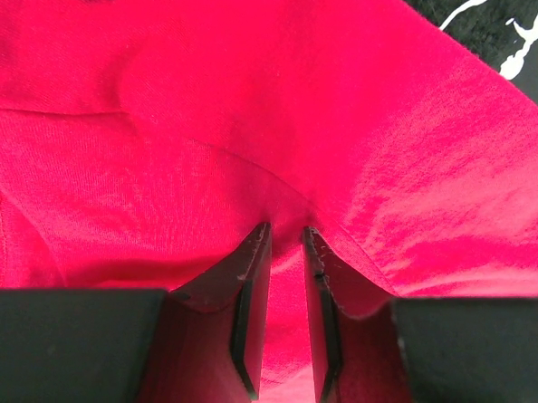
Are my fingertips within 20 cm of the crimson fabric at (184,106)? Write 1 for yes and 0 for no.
1
